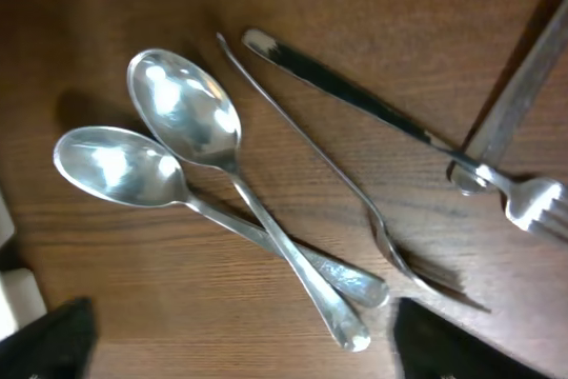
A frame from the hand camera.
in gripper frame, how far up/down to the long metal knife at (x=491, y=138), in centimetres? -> Move 2.6 cm up.
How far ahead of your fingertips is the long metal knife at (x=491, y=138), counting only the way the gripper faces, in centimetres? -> 8.5 cm ahead.
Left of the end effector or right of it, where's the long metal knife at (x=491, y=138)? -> Hmm, right.
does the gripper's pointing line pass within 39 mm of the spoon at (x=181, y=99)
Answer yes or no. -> no
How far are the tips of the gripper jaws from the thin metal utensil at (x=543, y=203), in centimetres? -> That's about 16.7 cm.
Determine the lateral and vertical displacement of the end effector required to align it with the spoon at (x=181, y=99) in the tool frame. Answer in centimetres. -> Move 2.8 cm left and 4.3 cm up.
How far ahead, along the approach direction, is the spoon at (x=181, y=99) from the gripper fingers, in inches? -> About 3.5 in along the axis.
